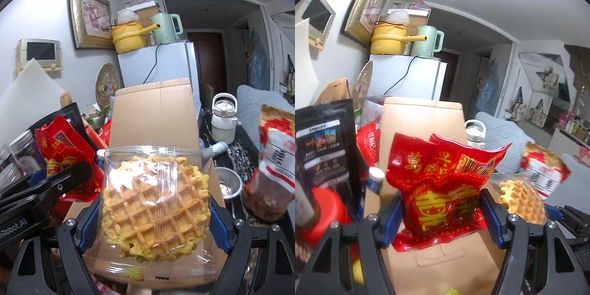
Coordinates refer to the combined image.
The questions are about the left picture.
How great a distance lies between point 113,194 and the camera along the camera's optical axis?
99 mm

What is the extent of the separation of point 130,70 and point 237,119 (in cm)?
74.5

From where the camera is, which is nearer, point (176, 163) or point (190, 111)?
point (176, 163)

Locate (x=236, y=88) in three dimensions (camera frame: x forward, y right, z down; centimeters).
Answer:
(253.7, 203.0, -141.8)

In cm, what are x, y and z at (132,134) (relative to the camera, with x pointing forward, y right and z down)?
(35.2, -3.8, -3.2)

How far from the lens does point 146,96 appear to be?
0.373m

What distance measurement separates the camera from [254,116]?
51.8 centimetres

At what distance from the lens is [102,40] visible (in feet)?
2.161

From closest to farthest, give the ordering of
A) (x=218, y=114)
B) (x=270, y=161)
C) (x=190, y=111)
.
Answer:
(x=270, y=161) < (x=190, y=111) < (x=218, y=114)

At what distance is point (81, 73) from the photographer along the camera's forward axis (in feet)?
1.977

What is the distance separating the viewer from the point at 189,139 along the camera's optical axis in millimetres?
313

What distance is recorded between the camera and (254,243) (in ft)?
0.159

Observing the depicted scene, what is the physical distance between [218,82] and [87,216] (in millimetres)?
3888

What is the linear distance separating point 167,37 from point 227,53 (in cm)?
293.2

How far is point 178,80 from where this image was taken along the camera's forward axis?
35.9 centimetres

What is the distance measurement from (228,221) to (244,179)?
0.349 meters
